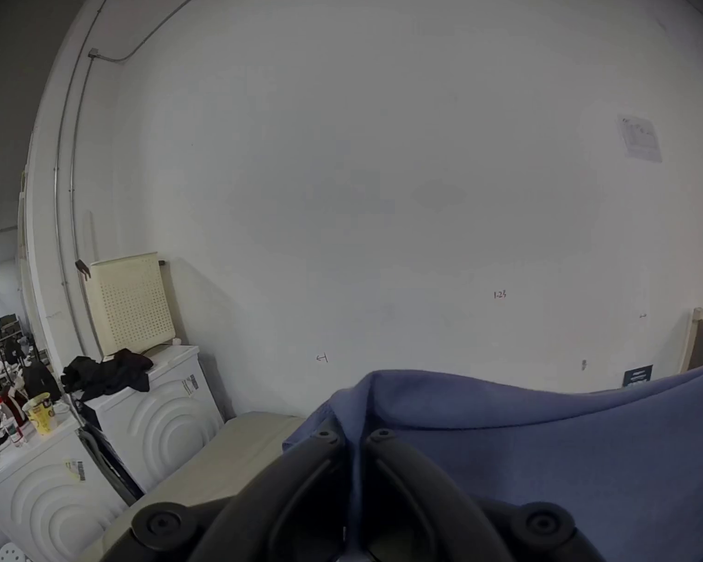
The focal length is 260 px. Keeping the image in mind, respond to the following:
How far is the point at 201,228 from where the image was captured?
3.461 feet

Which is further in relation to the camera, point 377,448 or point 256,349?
point 256,349

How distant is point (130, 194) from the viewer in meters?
1.234

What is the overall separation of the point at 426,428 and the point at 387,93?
3.008ft

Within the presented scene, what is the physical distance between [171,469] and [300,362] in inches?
29.69

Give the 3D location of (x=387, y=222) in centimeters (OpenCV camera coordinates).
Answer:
(11.1, -18.1, 80.2)

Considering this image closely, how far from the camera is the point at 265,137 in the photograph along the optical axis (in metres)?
0.878

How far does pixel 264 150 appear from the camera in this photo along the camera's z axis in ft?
2.914

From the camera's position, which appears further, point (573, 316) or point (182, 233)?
point (182, 233)

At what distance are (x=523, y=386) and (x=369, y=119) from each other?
1.035m

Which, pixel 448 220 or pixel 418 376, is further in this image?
pixel 448 220

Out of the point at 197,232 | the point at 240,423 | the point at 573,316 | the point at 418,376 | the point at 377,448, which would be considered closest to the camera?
the point at 377,448

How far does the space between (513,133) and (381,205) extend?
0.484m

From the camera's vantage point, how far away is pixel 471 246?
2.399 ft

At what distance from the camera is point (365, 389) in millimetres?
116

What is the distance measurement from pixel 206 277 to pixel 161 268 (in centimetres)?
40.6

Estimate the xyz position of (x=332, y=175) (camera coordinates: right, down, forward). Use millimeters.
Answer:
(-63, -351, 829)

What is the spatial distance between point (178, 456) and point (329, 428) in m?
1.207

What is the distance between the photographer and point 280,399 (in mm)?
1081

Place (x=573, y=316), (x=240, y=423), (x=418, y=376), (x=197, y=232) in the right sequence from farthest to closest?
(x=197, y=232), (x=240, y=423), (x=573, y=316), (x=418, y=376)

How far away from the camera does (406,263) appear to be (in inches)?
31.68

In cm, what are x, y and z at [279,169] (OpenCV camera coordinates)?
(-26.1, -40.8, 88.6)

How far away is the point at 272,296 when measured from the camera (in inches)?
38.87
